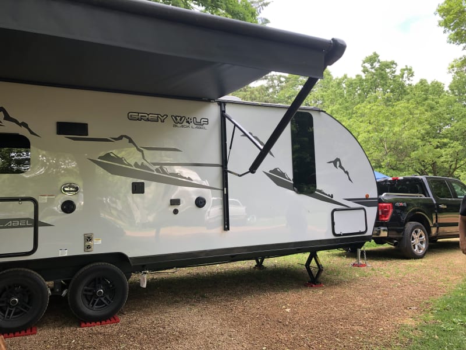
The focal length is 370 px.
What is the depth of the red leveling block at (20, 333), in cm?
413.7
